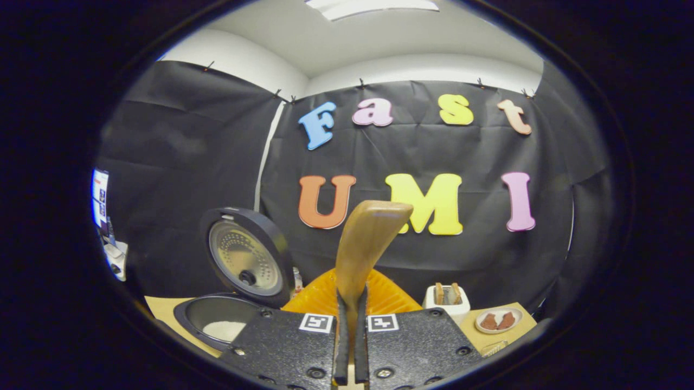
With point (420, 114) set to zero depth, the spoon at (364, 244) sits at -73.4 cm.
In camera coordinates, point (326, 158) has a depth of 91.4 cm.
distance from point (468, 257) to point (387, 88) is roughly 118.3 cm
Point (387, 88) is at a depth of 90.9 cm.
